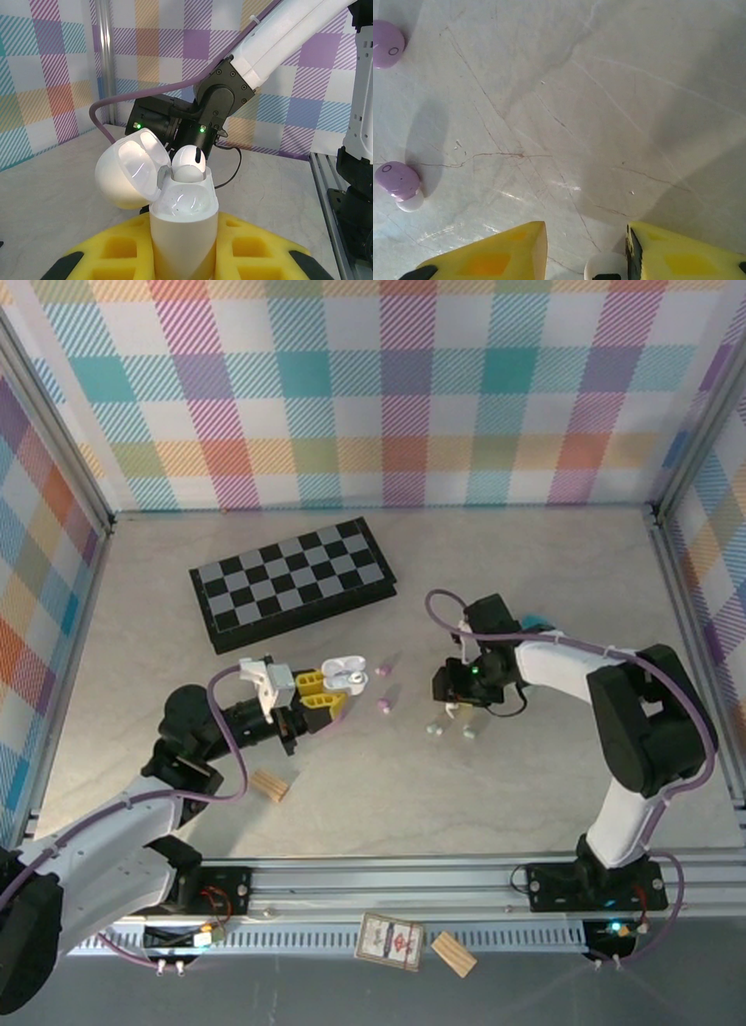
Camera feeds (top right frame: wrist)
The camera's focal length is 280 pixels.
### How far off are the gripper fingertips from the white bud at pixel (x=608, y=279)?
approximately 17 millimetres

